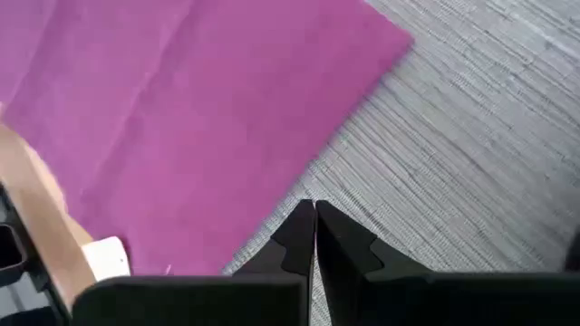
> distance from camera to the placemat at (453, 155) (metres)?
Approx. 0.126 metres
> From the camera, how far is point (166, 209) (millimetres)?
Approx. 195 millimetres
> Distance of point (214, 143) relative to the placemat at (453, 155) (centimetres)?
Approx. 12.7 centimetres
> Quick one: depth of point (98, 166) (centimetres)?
Approx. 22.2 centimetres
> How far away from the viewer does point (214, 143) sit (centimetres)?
Approx. 17.7 centimetres
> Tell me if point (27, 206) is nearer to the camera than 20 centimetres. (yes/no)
No
